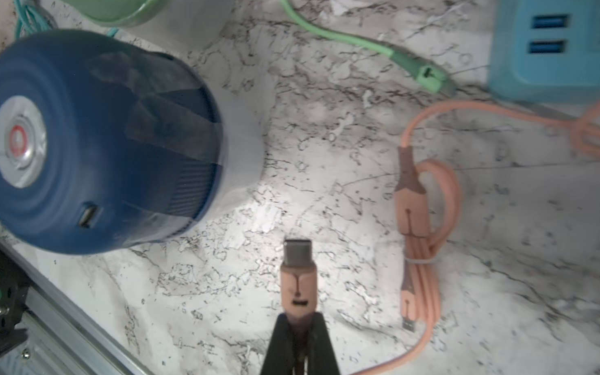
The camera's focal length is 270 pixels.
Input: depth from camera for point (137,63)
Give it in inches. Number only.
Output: 4.2
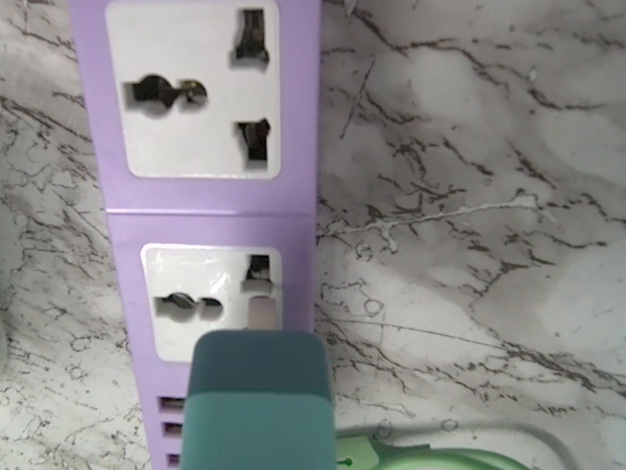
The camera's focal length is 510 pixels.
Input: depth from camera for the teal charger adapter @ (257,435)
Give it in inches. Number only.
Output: 3.3
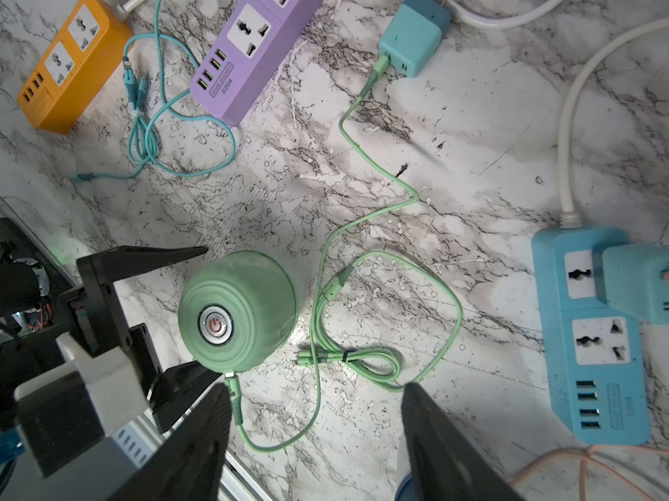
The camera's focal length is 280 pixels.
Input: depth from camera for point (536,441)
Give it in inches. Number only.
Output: 10.9
